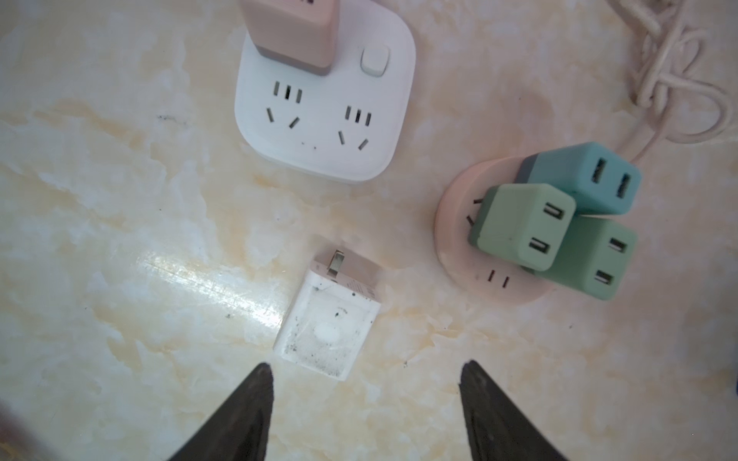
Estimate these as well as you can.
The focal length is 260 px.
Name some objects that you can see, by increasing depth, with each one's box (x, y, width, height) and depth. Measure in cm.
1. green usb charger: [469, 184, 107, 86]; 13.3 cm
2. green usb charger: [534, 216, 103, 84]; 14.0 cm
3. white power strip: [235, 0, 181, 182]; 15.5 cm
4. white power adapter: [274, 251, 107, 130]; 16.5 cm
5. white power cord: [620, 0, 114, 163]; 18.2 cm
6. pink round power strip: [434, 157, 118, 148]; 18.3 cm

